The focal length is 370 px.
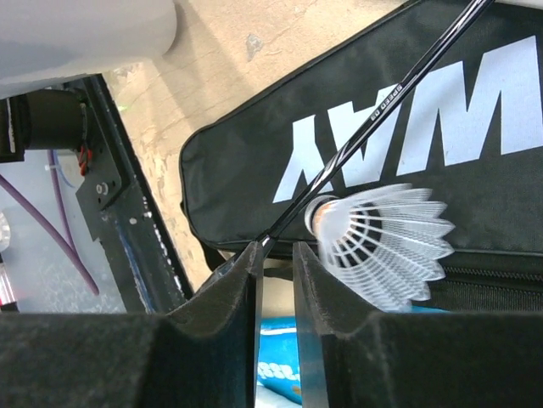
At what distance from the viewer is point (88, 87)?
1.319 feet

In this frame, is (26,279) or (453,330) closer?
(453,330)

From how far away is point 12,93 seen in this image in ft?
0.724

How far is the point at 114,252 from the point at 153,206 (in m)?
0.091

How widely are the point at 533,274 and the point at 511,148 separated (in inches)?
2.26

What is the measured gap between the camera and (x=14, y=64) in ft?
0.675

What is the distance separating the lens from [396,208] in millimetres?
194

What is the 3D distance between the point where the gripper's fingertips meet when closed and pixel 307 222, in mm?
72

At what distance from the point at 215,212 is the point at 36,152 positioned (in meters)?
0.369

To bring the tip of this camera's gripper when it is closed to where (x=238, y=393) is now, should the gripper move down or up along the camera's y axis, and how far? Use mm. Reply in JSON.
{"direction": "down", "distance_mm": 29}

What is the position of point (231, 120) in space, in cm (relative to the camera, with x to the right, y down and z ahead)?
(-2.9, -6.0, 26.8)

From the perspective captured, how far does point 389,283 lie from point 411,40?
12.7cm

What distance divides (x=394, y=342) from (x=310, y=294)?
0.180 ft

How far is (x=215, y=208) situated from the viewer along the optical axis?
0.283 m

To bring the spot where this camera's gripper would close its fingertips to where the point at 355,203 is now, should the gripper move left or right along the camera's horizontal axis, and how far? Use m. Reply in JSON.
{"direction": "right", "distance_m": 0.044}

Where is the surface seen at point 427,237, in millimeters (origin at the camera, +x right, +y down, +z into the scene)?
(80, 17, 186)

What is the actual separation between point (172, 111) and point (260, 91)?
0.104m

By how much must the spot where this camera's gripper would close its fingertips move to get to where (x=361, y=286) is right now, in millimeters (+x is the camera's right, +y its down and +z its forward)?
(48, 28, 56)

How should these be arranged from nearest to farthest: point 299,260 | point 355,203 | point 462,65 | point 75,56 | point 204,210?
point 299,260, point 462,65, point 355,203, point 75,56, point 204,210

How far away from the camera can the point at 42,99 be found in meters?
0.368

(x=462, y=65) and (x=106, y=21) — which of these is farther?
(x=106, y=21)

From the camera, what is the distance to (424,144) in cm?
18.9

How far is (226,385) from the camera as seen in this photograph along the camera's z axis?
7.5 cm

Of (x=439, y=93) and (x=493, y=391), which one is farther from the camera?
(x=439, y=93)

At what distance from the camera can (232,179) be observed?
271mm

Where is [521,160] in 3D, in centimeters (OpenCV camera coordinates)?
(11.3, -2.0, 16.3)

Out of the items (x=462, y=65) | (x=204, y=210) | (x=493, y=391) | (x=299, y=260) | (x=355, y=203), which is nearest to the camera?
(x=493, y=391)
